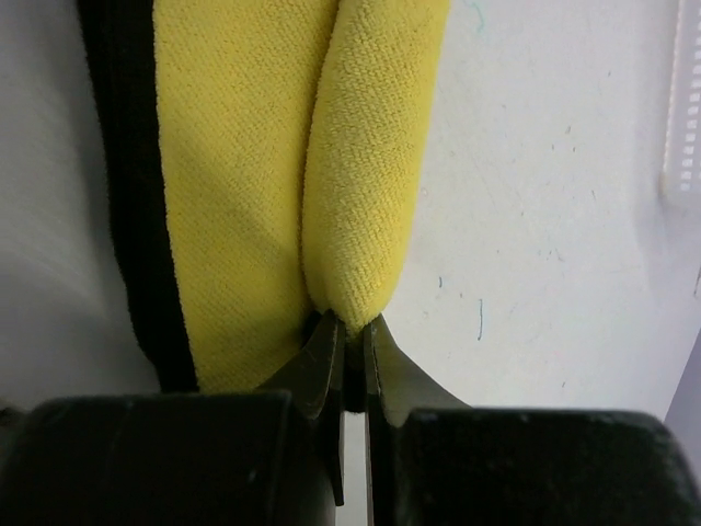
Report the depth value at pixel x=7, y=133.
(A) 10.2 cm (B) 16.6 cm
(A)
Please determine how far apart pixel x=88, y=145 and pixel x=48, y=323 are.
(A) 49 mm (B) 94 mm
(A)
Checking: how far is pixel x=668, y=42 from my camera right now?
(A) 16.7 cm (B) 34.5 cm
(B)
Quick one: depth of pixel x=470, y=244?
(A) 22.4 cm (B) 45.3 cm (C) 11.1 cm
(A)
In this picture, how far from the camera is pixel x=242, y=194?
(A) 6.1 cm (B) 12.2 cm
(B)
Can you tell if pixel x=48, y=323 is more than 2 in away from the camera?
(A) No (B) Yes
(B)
